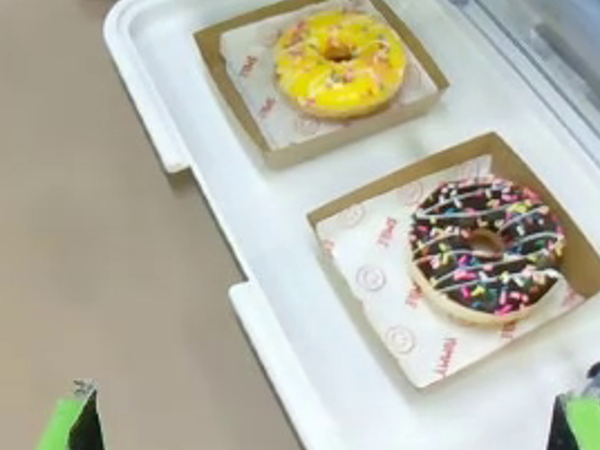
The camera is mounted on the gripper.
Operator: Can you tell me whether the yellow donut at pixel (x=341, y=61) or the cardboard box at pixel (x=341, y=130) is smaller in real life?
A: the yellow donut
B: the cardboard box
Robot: A
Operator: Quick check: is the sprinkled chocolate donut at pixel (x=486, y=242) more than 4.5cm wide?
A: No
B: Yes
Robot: B
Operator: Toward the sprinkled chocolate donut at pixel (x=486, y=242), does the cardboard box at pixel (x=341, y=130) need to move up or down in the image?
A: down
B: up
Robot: A
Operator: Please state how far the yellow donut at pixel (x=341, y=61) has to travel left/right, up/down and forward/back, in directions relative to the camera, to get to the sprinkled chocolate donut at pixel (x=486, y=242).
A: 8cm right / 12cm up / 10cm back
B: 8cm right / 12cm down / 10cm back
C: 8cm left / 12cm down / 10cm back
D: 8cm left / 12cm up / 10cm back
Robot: B
